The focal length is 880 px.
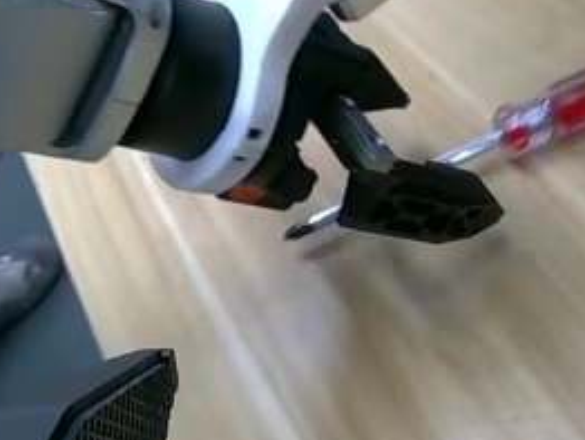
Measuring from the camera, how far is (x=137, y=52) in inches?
9.46

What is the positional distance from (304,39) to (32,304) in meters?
1.194

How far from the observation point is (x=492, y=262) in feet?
1.068

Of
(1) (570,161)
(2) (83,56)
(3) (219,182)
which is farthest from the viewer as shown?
(1) (570,161)

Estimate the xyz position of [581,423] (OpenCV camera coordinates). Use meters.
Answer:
(0.093, 0.065, 0.271)

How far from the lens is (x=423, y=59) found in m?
0.416

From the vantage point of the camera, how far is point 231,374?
1.107 feet

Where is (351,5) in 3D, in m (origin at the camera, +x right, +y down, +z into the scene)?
(0.018, -0.063, 0.264)

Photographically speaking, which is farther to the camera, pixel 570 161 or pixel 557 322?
pixel 570 161

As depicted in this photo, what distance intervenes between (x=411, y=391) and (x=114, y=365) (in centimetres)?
21.9

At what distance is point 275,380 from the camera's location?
0.327 m

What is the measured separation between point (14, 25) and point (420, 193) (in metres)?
0.129

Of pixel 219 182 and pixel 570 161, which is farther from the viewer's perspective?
pixel 570 161

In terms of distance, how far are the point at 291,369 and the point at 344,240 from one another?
6.1 cm

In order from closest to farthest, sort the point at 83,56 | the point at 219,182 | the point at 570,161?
the point at 83,56 < the point at 219,182 < the point at 570,161

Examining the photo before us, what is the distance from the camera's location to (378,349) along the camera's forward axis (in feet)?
1.046

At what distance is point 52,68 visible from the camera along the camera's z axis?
232 millimetres

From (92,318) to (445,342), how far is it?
0.158 metres

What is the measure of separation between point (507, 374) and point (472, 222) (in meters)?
0.054

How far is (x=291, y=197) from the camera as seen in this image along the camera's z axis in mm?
295

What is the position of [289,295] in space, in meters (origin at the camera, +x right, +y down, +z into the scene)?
(-0.001, 0.031, 0.351)

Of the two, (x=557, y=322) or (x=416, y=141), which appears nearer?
(x=557, y=322)

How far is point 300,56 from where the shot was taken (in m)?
0.274
